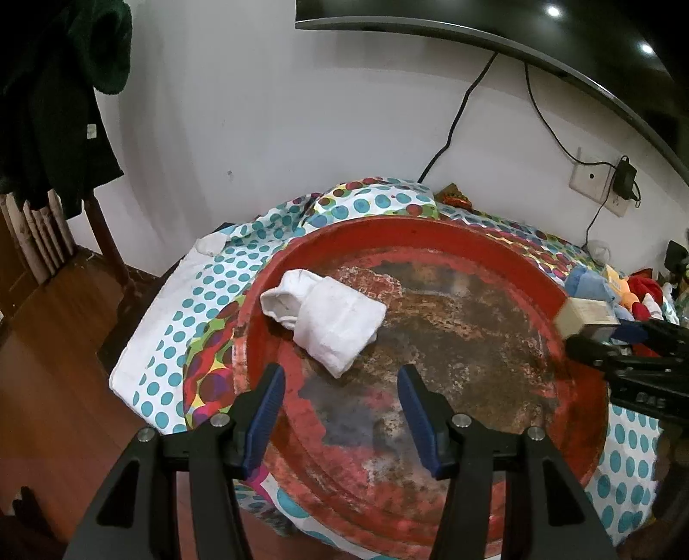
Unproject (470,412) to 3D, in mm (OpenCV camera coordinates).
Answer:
(96, 85, 165)

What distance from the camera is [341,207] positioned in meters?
0.358

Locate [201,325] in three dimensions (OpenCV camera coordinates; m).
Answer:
(-0.233, 0.047, 0.402)

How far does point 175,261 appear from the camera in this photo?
2.914 ft

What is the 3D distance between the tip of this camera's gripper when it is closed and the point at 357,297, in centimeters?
6.4

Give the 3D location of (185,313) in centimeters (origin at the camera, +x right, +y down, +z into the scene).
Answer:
(-27.7, 2.9, 41.8)

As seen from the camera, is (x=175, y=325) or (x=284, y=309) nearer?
(x=284, y=309)

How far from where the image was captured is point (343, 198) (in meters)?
0.395

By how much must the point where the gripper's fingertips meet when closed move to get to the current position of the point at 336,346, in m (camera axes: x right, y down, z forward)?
(-0.002, -0.004, 0.035)

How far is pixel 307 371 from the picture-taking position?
18.9cm

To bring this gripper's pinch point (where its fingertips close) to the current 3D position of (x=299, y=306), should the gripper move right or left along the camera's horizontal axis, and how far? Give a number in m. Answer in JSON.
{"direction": "left", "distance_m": 0.027}

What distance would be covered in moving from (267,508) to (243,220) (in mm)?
643

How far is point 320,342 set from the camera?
0.167m

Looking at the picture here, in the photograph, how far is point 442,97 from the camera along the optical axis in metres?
0.328

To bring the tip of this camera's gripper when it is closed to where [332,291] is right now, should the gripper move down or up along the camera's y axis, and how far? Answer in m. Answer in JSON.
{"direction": "up", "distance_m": 0.038}

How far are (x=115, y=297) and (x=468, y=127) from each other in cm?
115.8

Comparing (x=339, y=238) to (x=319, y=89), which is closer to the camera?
(x=339, y=238)

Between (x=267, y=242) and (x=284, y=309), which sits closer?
(x=284, y=309)

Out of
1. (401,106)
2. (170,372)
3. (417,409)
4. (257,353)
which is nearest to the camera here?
(417,409)

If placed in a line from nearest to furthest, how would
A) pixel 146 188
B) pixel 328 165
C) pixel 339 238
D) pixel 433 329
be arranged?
1. pixel 433 329
2. pixel 339 238
3. pixel 328 165
4. pixel 146 188

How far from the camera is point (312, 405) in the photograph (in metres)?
0.170

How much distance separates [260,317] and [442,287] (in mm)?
184

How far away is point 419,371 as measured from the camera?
0.193 m

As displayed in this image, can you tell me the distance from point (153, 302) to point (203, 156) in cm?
39.4

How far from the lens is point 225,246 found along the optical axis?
0.559 metres

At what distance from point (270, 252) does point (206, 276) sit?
0.145 meters

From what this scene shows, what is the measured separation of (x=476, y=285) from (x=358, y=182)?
0.264 metres
